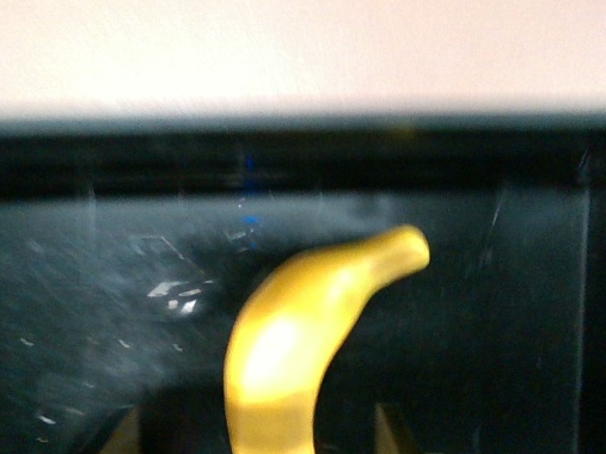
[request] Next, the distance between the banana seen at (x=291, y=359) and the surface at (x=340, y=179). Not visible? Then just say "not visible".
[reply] roughly 0.081 metres
